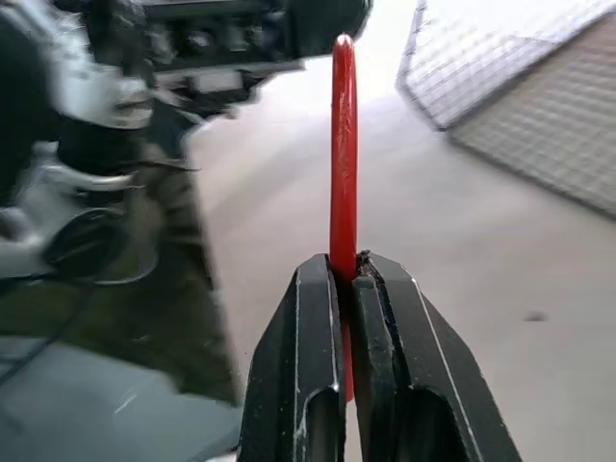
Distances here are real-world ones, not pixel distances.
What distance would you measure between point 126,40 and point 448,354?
0.162 m

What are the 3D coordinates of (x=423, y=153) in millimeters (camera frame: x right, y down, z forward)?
(100, -65, 321)

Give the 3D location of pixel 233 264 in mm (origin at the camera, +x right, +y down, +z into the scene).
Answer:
(-64, 30, 338)

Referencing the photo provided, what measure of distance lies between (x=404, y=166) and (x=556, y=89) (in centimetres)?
13.6

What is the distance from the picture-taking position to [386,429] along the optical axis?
60 mm

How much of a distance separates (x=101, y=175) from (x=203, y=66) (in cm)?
18.1

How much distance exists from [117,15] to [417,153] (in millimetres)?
244

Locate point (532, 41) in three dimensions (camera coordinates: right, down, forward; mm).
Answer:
(210, -174, 346)

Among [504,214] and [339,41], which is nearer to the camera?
[339,41]

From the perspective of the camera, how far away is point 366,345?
64 millimetres

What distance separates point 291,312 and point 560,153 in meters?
0.275

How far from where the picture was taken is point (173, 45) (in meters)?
0.145

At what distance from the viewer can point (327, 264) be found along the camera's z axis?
3.39 inches

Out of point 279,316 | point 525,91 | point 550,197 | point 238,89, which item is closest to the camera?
point 279,316

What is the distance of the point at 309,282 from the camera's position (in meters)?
0.076

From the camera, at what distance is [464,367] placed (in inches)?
2.40

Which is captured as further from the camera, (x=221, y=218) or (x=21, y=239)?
(x=221, y=218)

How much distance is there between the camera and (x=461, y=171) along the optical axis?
0.952 feet

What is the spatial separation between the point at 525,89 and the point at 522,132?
0.055m

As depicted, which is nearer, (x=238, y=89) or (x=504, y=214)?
(x=238, y=89)

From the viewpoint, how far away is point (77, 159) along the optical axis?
0.907ft

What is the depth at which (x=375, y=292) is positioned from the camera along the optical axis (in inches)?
2.90

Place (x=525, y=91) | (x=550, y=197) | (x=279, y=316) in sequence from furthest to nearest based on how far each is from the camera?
(x=525, y=91) > (x=550, y=197) > (x=279, y=316)
